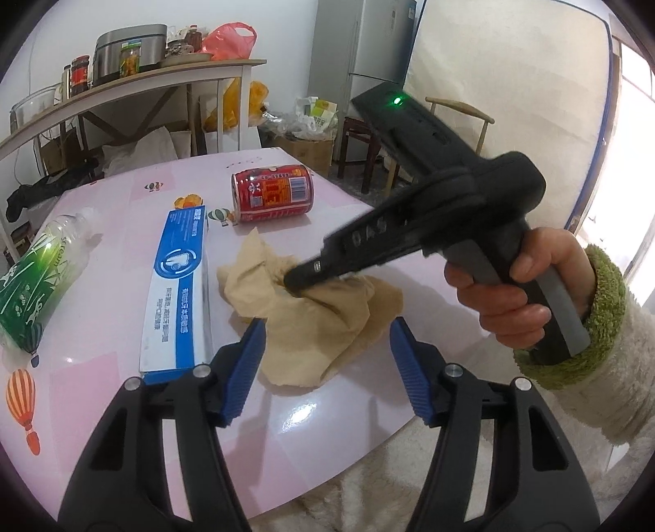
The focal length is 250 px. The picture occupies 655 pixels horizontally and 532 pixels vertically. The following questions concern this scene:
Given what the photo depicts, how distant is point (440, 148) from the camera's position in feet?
0.355

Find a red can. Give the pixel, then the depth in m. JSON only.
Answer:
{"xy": [272, 192], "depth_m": 0.266}

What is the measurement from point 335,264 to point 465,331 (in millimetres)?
150

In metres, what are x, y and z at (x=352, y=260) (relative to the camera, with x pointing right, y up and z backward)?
(0.012, 0.000, -0.130)

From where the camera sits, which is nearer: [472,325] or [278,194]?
[472,325]

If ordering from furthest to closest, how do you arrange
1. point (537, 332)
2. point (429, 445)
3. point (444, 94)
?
point (444, 94)
point (429, 445)
point (537, 332)

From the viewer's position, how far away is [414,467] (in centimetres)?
12.9

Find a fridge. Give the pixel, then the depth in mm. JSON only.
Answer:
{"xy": [369, 53], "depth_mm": 1326}

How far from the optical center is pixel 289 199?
0.910 ft

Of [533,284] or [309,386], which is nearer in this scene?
[533,284]

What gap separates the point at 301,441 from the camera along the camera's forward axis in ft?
0.402

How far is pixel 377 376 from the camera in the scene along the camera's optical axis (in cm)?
16.3

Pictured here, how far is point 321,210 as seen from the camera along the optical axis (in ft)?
1.111

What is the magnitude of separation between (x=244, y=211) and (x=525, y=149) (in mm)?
1534

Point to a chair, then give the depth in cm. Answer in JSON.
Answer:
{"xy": [461, 107], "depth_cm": 107.5}

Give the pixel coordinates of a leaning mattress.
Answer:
(512,82)

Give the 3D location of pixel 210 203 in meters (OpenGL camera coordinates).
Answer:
(-0.171, 0.083, -0.329)

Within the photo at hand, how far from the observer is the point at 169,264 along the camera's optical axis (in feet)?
0.581

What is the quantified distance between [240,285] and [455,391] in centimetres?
15.1

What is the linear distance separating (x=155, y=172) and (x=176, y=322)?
17.78 inches

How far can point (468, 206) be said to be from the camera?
0.300ft

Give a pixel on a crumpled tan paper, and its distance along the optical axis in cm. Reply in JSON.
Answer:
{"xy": [311, 323], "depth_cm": 16.9}

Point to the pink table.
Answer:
[102,311]
